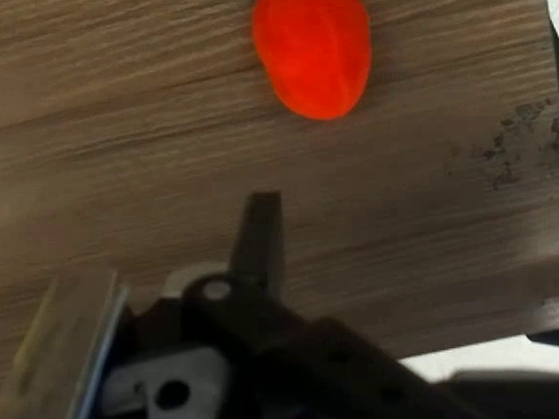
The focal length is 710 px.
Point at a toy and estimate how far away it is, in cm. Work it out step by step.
Pixel: (313, 46)
Edge pixels: (253, 42), (364, 7)
Span in pixels = sqrt((364 - 253)^2 + (42 - 7)^2) = 116 px
Actual span ≈ 4.5 cm
Distance = focal length * actual span / span in pixels = 710 * 4.5 / 116 = 27.5 cm
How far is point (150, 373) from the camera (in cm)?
10.9
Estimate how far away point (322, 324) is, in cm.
10.0
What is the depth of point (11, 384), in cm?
9.6
